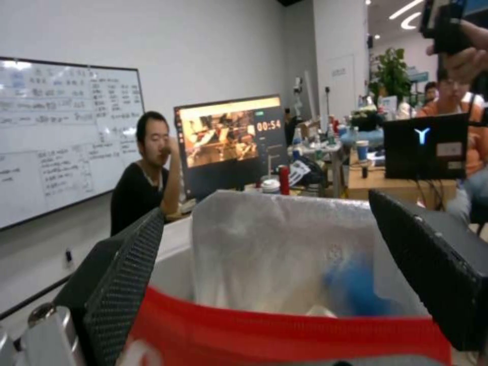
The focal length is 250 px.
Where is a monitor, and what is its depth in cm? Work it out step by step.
Pixel: (229, 138)
Endpoints: (181, 153), (285, 141)
Size in pixels = √((285 - 181)² + (153 - 141)²) = 105 px
Actual size ≈ 60.8 cm
Distance = focal length · actual size / size in pixels = 250 · 60.8 / 105 = 144.8 cm
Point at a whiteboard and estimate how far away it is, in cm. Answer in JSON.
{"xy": [70, 116], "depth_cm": 209.7}
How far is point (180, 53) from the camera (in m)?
3.31
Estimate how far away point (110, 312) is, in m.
0.08
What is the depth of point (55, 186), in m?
2.00
